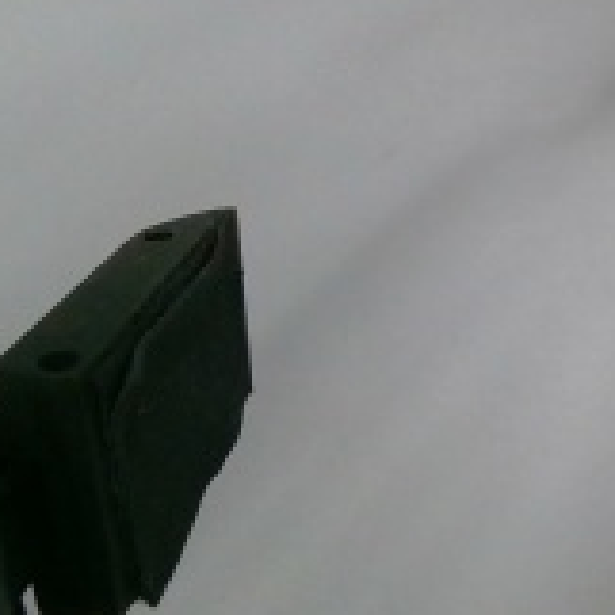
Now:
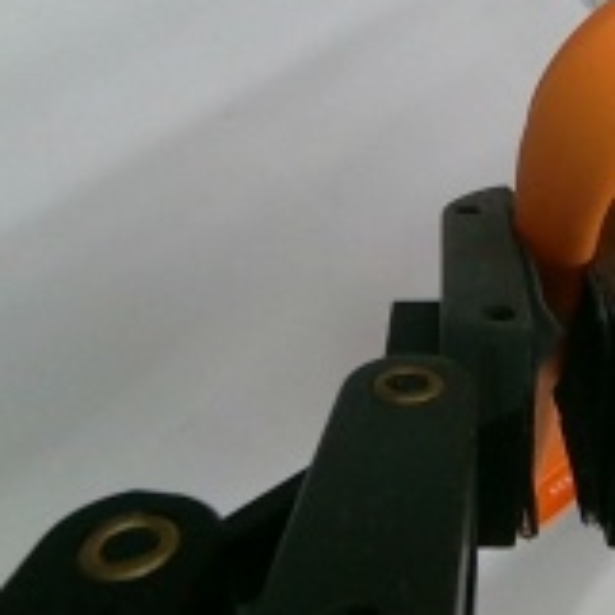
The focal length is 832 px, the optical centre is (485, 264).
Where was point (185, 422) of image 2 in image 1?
[393, 153]
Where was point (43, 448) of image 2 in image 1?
[272, 171]
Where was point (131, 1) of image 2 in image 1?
out of view
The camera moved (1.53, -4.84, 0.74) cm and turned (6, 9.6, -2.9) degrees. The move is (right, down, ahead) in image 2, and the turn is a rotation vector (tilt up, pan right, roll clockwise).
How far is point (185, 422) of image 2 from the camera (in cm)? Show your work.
Same point in image 1: (393, 153)
Lens distortion: small
With the camera's turn undone = (393, 153) rotated by (-6, -9.6, 2.9) degrees = (253, 231)
Parallax in y = 231 - 422 = -191 px
Pixels from centre = 231 - 264 = -33 px
Depth = (focal length · move down - pixels from centre · move ahead) / parallax = (832 · (-4.84) - (-33) · 0.74) / (-191) = (-4026.88 - (-24.42)) / (-191) = -4002.46 / (-191) = 21.0 cm
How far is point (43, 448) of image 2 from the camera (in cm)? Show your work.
Same point in image 1: (272, 171)
Lens distortion: small
With the camera's turn undone = (272, 171) rotated by (-6, -9.6, 2.9) degrees = (121, 241)
Parallax in y = 241 - 448 = -207 px
Pixels from centre = 241 - 264 = -23 px
Depth = (focal length · move down - pixels from centre · move ahead) / parallax = (832 · (-4.84) - (-23) · 0.74) / (-207) = (-4026.88 - (-17.02)) / (-207) = -4009.86 / (-207) = 19.4 cm
